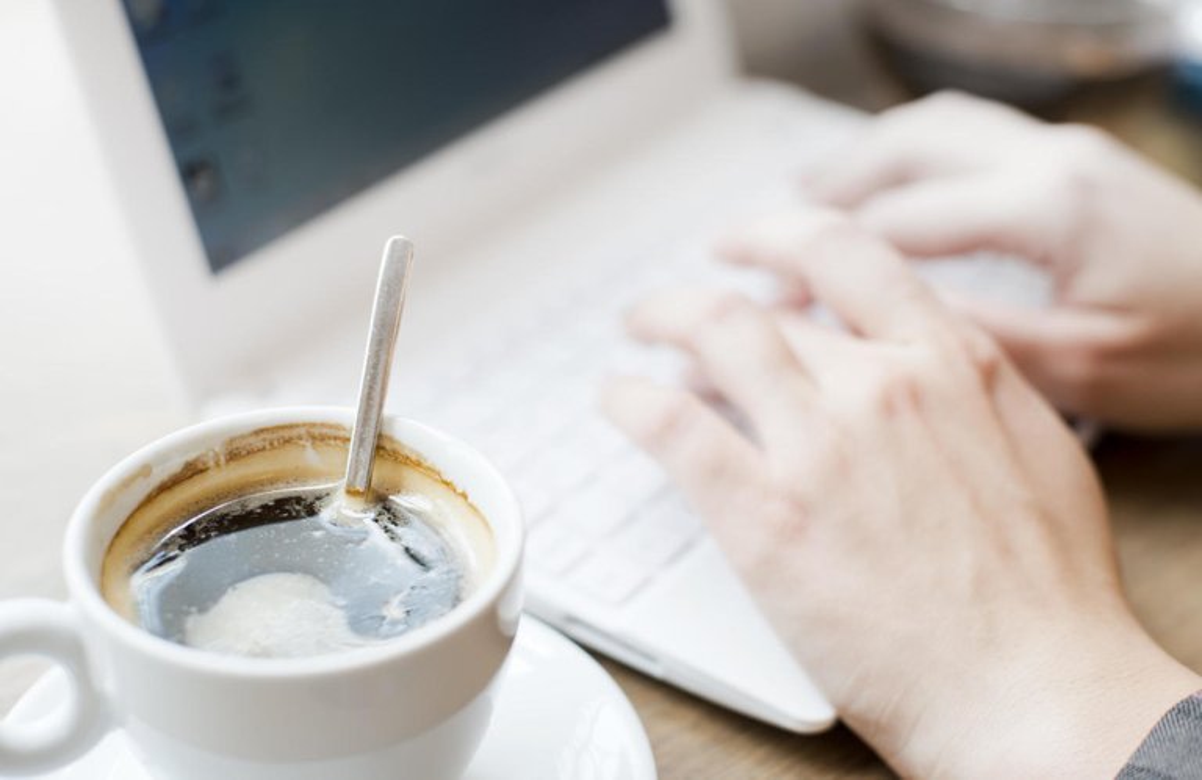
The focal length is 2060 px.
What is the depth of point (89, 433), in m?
0.577
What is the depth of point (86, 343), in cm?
60.4
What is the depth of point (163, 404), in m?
0.588
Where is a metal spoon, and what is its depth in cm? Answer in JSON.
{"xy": [377, 367], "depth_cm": 42.8}
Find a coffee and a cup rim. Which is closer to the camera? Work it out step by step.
Coffee: at (293, 550), depth ≈ 42.6 cm
Cup rim: at (304, 663), depth ≈ 38.2 cm
Comparison: 38.2 < 42.6
Closer: cup rim
